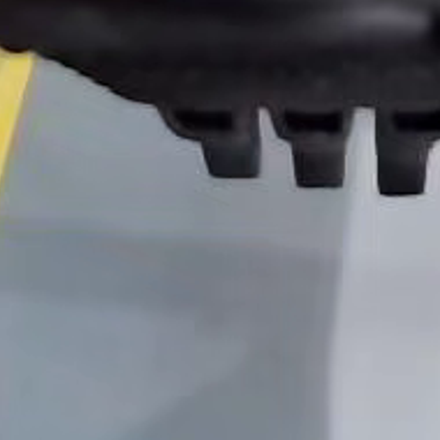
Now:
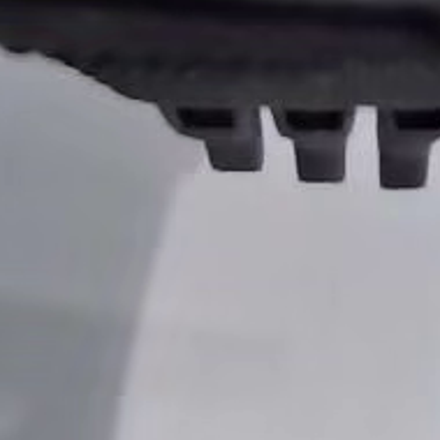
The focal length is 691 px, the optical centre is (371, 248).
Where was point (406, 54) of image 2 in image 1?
on the gripper
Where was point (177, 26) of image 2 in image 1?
on the gripper
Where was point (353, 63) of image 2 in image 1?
on the gripper
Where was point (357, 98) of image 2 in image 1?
on the gripper
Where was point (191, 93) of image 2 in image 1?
on the gripper
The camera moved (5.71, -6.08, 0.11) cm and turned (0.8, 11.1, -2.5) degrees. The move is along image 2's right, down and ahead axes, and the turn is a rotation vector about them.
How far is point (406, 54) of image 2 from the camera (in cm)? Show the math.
Same point in image 1: it moves with the camera, so can't triangulate
Depth by eye ≈ 5.8 cm
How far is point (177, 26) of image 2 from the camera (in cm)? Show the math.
Same point in image 1: it moves with the camera, so can't triangulate
Depth by eye ≈ 5.5 cm
